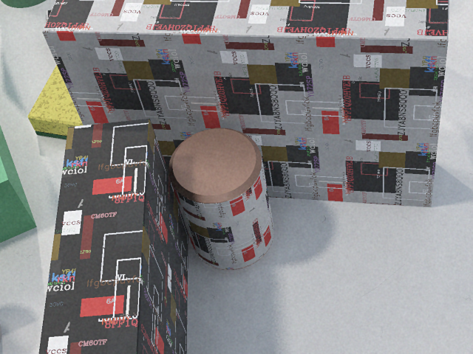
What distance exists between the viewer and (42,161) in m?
0.808

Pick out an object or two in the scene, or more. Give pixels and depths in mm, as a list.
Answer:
- can (223,197): 619 mm

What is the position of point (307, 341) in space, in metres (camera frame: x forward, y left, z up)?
(0.657, -0.057, -0.132)

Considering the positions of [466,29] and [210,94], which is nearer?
[210,94]

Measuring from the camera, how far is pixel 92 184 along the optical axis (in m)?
0.576

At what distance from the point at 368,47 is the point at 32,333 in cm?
36.8

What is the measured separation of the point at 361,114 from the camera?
2.071 ft

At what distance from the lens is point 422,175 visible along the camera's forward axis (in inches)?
26.82

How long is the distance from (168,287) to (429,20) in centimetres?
27.0

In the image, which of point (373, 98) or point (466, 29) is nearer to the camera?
point (373, 98)

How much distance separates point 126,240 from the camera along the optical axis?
543 millimetres

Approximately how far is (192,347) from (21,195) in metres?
0.219

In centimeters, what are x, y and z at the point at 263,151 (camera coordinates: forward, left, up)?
(69.1, -2.3, 2.2)

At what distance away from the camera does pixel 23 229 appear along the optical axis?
0.756 metres

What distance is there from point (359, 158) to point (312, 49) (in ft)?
0.424

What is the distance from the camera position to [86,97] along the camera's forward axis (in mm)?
671

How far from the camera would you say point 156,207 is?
59.7cm

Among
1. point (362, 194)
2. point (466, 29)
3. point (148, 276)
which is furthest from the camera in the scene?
point (466, 29)
